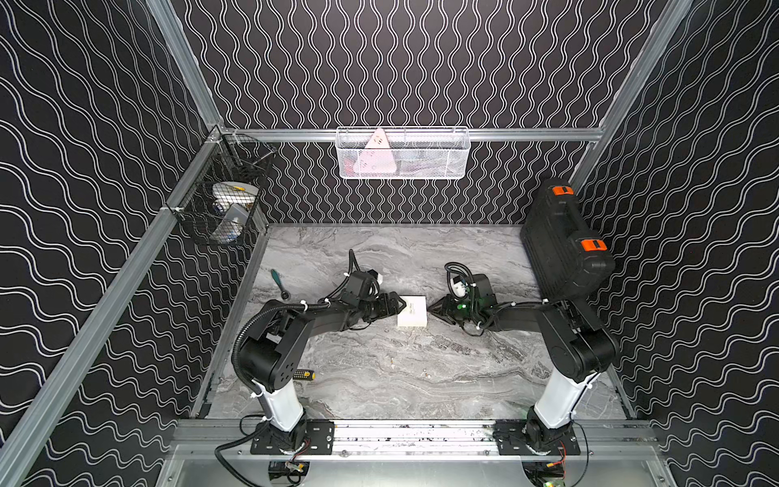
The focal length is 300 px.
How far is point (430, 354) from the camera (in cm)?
90.0
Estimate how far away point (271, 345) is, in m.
0.487
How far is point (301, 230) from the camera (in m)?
1.213
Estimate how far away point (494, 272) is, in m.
1.084
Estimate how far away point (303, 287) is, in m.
1.048
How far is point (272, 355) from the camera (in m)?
0.481
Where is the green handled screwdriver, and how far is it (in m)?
(276, 277), 1.060 m
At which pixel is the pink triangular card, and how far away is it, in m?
(379, 156), 0.878 m
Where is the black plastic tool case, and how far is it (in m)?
(554, 234), 0.922 m
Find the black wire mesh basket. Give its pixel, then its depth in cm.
(221, 203), 83.9 cm
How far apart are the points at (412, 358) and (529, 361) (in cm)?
34.1
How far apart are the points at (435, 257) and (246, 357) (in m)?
0.774
